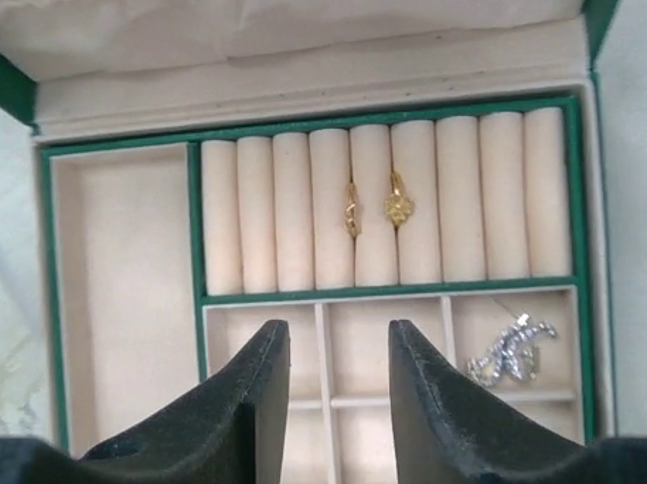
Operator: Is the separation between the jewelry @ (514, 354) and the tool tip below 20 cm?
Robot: yes
